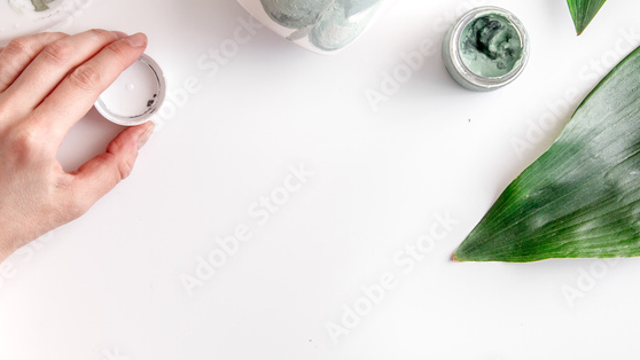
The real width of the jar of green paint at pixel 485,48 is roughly four centimetres.
